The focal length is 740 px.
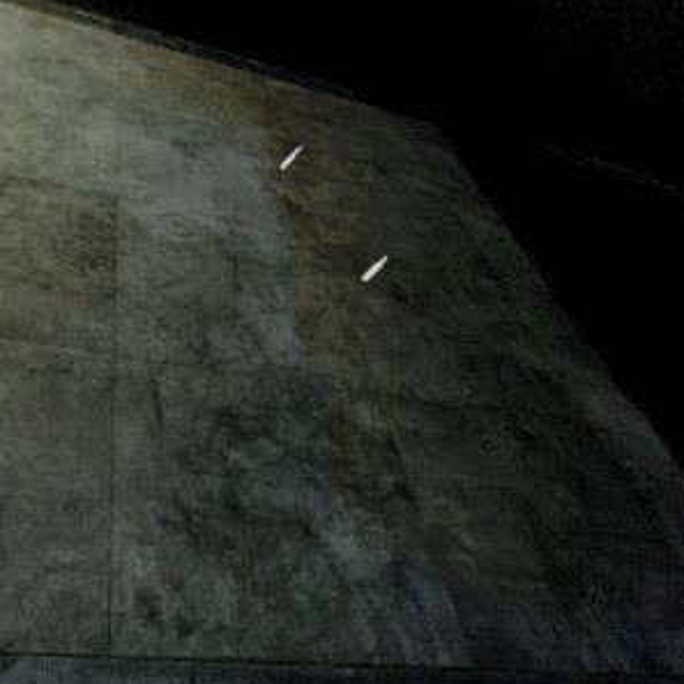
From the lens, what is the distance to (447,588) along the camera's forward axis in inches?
113

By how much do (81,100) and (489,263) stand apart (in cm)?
292

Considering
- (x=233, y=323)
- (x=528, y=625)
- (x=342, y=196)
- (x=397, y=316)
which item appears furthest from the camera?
(x=342, y=196)

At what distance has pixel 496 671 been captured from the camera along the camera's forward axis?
8.79ft

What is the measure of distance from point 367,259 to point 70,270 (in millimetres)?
1858

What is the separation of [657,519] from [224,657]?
2.32 metres

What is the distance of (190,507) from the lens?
8.59 feet

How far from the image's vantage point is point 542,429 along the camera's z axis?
3.89m

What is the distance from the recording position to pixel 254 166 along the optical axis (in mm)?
4807

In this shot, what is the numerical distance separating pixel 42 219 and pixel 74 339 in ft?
2.82

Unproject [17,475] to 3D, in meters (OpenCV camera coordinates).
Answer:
(-1.10, 0.45, 2.40)

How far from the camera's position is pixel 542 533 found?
3318 millimetres

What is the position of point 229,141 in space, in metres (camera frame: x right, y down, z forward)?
(-0.79, -1.39, 4.94)

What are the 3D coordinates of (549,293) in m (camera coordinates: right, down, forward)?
(1.34, -0.34, 5.11)

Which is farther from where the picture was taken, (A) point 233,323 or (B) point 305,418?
(A) point 233,323

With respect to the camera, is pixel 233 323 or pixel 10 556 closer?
pixel 10 556

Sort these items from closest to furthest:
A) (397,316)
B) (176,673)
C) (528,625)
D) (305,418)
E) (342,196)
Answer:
(176,673) → (528,625) → (305,418) → (397,316) → (342,196)

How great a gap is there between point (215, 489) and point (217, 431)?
284 mm

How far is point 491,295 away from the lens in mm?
4761

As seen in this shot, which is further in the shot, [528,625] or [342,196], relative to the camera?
[342,196]

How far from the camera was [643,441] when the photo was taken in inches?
165

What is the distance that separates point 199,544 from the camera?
2527mm

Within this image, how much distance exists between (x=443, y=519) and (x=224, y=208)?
7.12ft
